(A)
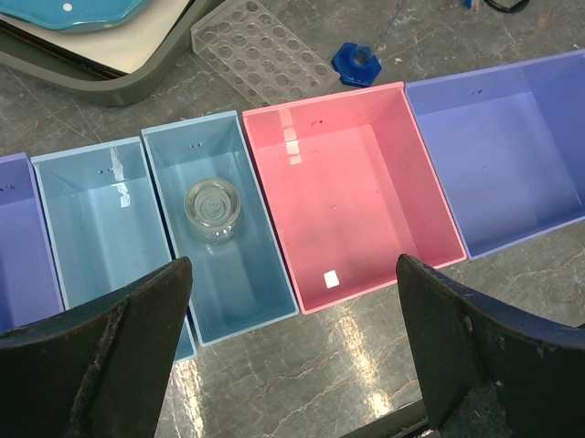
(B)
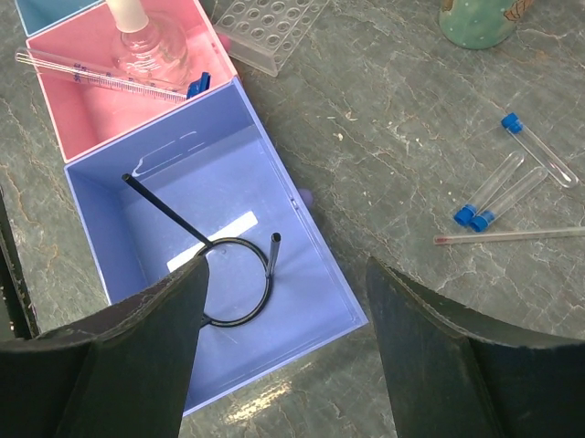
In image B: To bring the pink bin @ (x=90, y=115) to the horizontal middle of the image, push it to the right.
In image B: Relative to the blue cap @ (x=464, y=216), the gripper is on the left.
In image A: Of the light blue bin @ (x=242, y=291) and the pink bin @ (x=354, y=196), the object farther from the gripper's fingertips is the pink bin.
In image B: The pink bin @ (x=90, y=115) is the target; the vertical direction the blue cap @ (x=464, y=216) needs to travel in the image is up.
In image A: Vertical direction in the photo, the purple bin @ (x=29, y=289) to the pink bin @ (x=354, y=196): up.
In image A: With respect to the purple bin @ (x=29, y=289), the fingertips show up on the right side of the frame.
